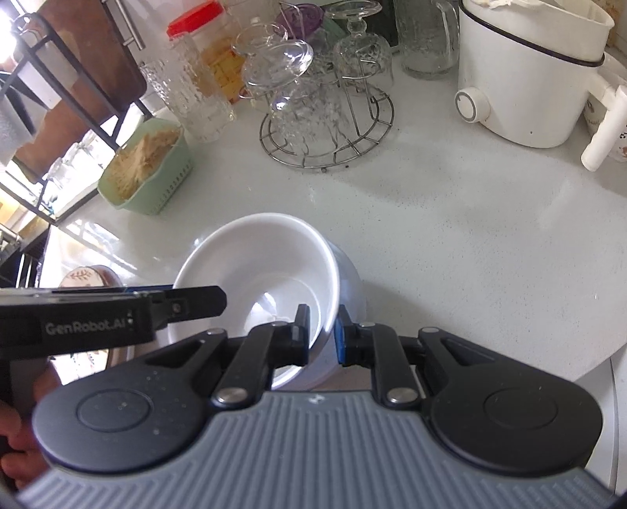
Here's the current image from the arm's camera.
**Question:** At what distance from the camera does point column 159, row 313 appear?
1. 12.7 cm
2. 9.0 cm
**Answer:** 1

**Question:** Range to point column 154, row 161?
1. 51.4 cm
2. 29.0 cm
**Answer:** 2

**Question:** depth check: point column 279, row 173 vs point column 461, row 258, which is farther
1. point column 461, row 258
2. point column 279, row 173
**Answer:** 2

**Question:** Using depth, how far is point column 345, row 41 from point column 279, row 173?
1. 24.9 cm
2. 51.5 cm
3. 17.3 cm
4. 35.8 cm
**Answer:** 3

